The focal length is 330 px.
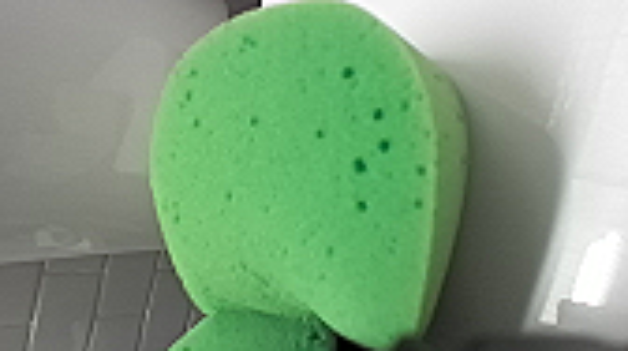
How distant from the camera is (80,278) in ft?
1.680

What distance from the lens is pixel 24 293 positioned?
1.546 ft

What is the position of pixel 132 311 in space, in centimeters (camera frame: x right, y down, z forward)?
(-30.6, 23.7, 57.7)

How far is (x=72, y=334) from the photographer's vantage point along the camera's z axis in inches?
20.62

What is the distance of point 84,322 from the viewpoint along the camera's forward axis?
53.1cm

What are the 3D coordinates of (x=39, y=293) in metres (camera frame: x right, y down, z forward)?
(-0.396, 0.171, 0.483)

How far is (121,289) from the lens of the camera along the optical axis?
0.556 meters

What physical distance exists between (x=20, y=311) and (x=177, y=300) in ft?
0.765

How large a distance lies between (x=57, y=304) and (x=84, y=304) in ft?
0.116

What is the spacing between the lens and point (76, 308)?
519 millimetres

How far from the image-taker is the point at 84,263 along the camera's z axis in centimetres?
50.9

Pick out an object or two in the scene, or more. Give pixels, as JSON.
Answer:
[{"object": "sponge", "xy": [300, 177]}]

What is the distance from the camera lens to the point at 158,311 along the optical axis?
608mm
